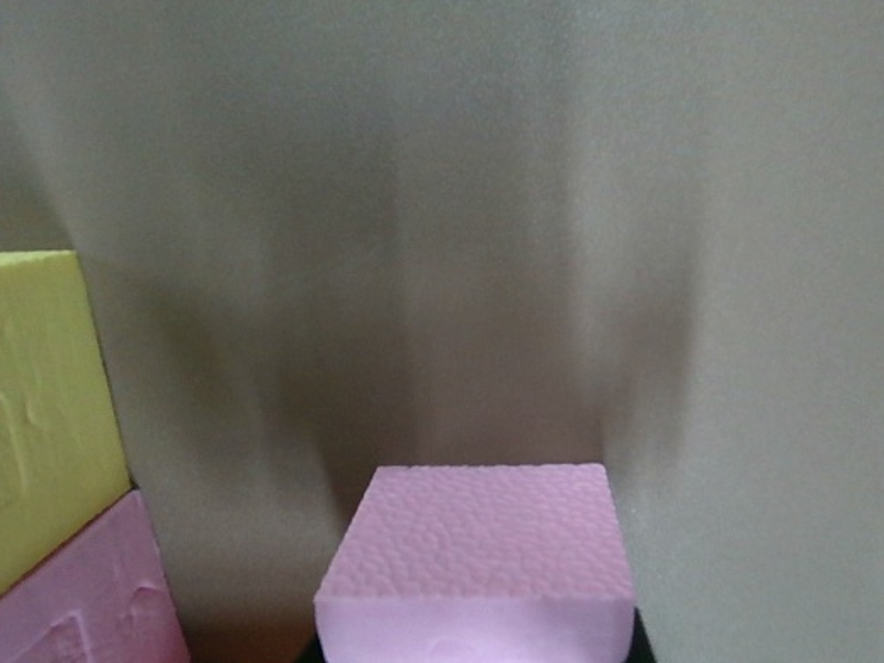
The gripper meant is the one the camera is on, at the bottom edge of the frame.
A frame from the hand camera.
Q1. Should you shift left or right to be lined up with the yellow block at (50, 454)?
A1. Left

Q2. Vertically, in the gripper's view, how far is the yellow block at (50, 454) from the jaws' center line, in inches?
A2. Up: 2.1 inches

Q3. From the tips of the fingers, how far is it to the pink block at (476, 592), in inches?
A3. 2.0 inches

